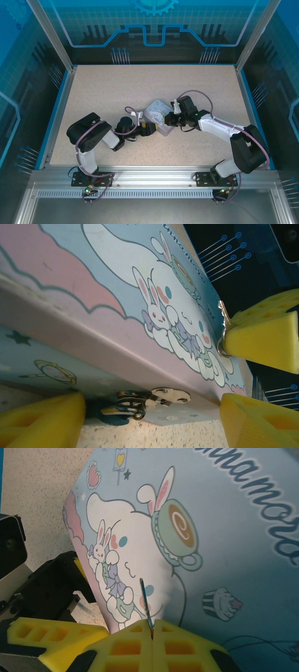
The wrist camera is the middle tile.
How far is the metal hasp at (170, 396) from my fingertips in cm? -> 1.6 centimetres.
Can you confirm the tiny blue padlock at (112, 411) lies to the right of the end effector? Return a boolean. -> False
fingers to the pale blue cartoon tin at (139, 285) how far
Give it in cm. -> 5.9 centimetres.
